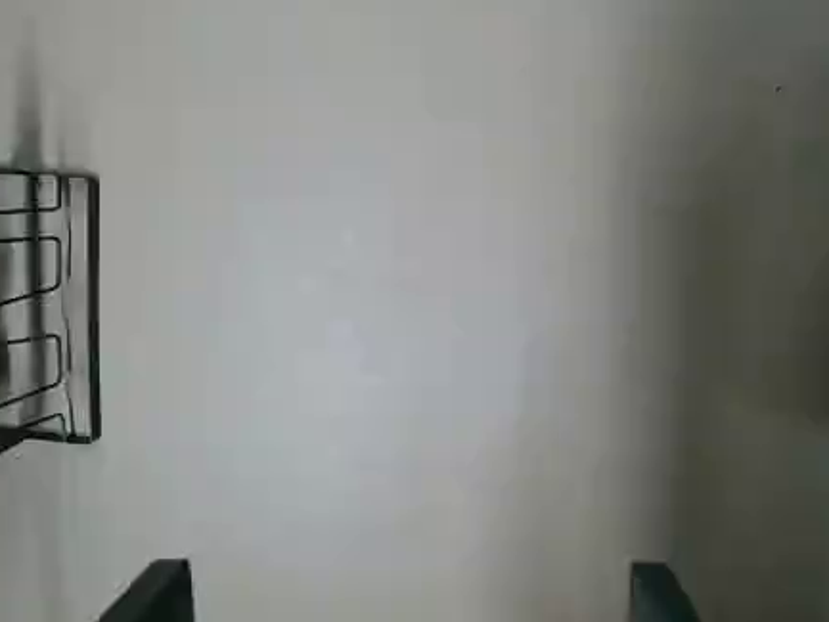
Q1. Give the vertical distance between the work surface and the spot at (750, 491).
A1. Relative to the work surface, the height of the spot at (750, 491) is 0.0 centimetres.

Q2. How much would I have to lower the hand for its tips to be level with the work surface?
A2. The fingertips are 45.0 centimetres off the work surface.

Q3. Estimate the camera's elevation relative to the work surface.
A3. The camera is 59.4 centimetres above the work surface.

